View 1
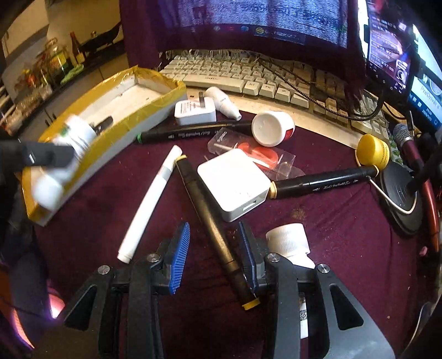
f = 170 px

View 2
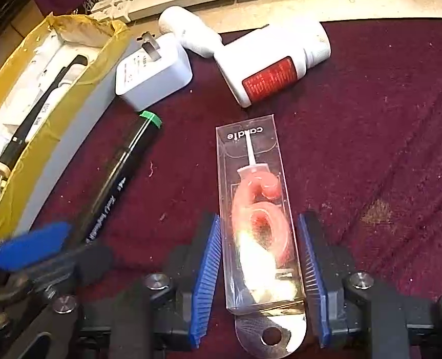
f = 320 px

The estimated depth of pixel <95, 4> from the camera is 0.312 meters.
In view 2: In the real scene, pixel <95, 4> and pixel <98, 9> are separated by 0.034 meters, point to point.
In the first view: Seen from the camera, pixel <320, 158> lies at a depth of 0.167 meters.
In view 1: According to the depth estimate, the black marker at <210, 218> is 0.126 meters from the camera.
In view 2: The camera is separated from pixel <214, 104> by 0.184 meters.
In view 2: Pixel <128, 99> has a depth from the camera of 0.200 meters.
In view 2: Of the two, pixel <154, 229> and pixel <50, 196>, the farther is pixel <50, 196>.
